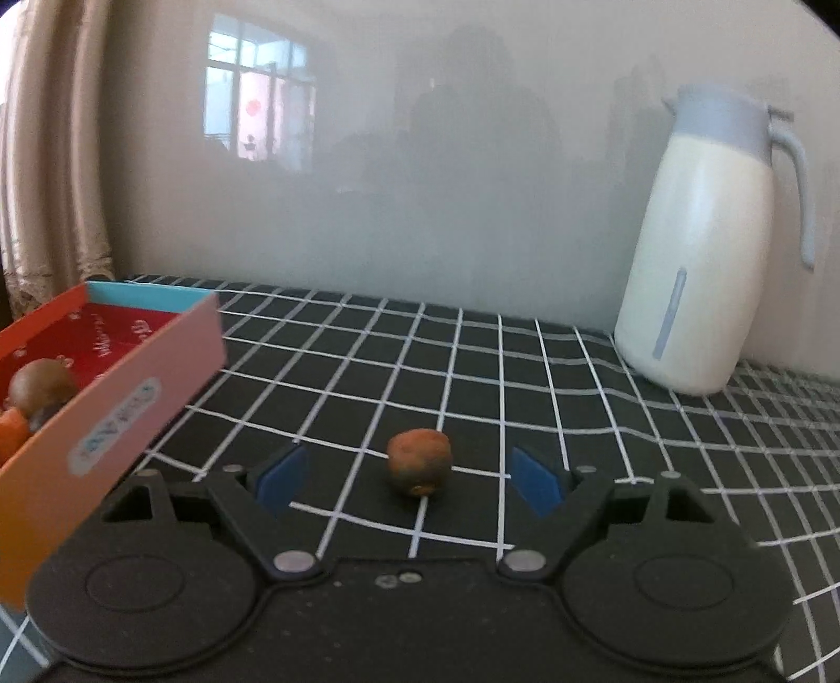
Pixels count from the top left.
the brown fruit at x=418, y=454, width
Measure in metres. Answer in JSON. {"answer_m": 0.030}
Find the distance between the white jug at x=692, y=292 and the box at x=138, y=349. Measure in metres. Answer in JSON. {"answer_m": 0.363}
